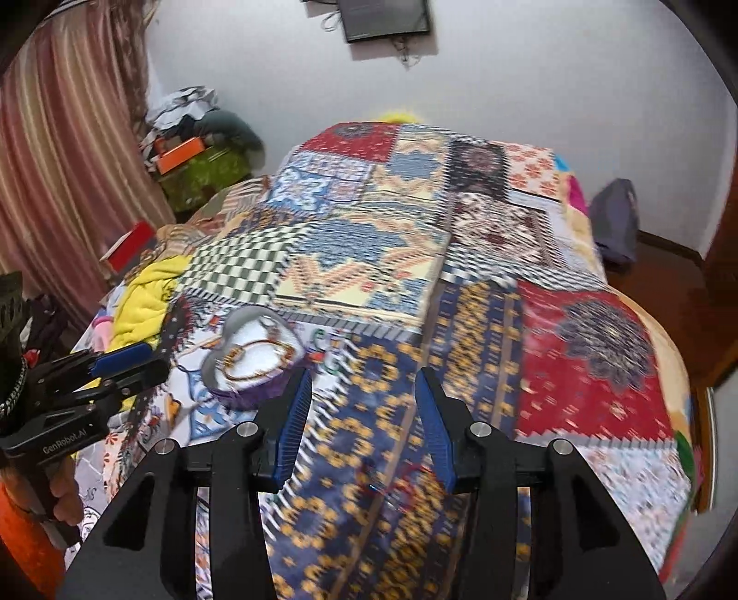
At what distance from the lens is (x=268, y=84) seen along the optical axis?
3.899 ft

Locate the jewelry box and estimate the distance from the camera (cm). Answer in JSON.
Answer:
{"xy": [249, 393], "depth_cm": 21.7}

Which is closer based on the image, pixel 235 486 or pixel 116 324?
pixel 235 486

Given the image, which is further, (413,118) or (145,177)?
(145,177)

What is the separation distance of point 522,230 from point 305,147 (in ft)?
1.836

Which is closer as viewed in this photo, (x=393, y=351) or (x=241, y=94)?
(x=393, y=351)

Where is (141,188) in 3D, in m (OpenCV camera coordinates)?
(-1.398, -0.750, 1.315)

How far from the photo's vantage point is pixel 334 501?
17.3 cm

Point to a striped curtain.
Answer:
(69,161)

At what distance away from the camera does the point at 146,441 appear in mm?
209

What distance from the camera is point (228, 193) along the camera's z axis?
107.5 centimetres

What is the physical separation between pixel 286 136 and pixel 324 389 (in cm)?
166.6

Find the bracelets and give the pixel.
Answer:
(258,357)

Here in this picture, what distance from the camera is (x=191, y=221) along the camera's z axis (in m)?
1.070

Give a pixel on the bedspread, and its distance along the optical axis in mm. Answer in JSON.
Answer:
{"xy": [576, 378], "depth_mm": 163}

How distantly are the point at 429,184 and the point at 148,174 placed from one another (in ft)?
5.836

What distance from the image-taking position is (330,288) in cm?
28.9

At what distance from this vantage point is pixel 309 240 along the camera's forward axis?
35.1cm

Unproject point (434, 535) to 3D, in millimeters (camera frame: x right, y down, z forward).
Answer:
(48, 148, 134)

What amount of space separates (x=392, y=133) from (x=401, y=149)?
79 millimetres

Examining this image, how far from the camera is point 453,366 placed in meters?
0.230
